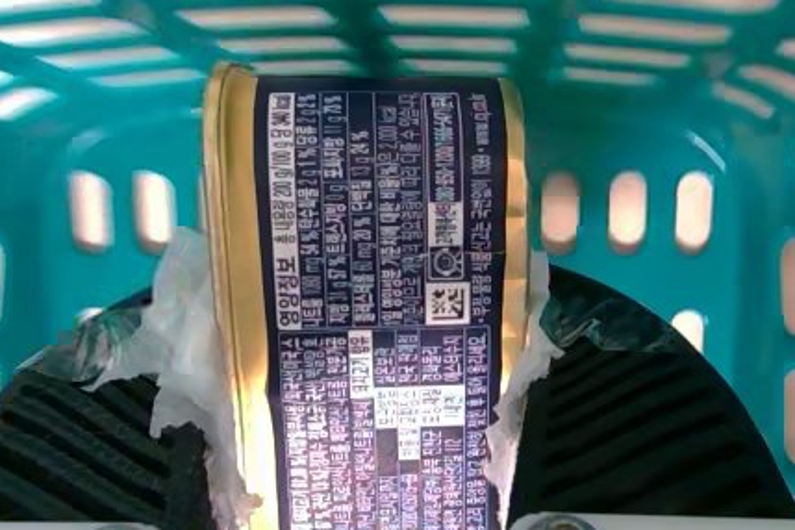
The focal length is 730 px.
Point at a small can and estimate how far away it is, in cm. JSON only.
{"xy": [367, 197], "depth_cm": 10.6}
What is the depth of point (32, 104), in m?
0.162
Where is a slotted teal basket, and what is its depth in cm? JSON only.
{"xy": [758, 63], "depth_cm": 13.8}
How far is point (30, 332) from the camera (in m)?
0.190
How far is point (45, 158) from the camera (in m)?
0.183
